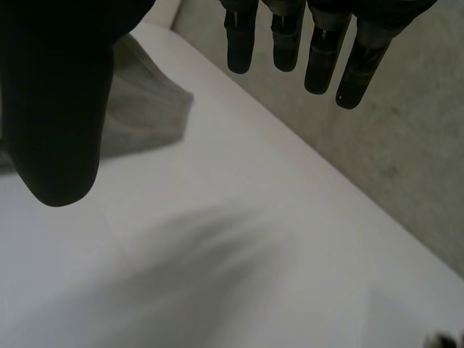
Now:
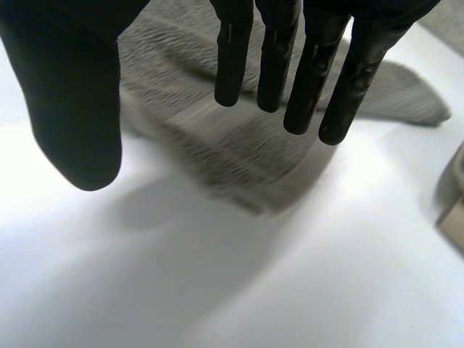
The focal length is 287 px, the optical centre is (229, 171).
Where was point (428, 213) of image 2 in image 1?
out of view
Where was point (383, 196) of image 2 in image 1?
out of view
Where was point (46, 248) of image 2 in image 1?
out of view
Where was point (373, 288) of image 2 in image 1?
out of view
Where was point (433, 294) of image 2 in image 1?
out of view
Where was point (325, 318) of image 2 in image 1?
out of view
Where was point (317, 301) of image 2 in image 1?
out of view
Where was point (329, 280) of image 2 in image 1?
out of view
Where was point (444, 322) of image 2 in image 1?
out of view
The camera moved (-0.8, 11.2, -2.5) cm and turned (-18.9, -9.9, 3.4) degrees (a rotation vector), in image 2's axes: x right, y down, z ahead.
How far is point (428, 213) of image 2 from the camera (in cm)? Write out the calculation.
In image 1: out of view, so can't triangulate
Depth by eye ~ 23.1 cm
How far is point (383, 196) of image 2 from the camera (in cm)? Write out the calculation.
In image 1: out of view, so can't triangulate
Depth by eye ~ 22.4 cm
